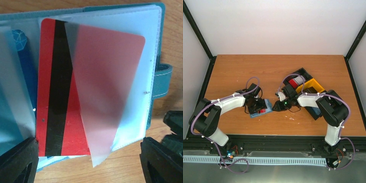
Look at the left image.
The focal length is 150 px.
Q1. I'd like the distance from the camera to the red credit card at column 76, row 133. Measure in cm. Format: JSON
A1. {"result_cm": 9.1}

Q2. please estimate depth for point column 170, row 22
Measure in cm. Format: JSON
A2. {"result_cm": 10.9}

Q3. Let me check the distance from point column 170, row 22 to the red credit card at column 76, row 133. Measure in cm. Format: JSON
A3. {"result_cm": 10.2}

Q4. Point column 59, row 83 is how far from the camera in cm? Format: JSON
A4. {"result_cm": 7.6}

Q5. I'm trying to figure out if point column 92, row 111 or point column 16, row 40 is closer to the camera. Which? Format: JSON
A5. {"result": "point column 16, row 40"}

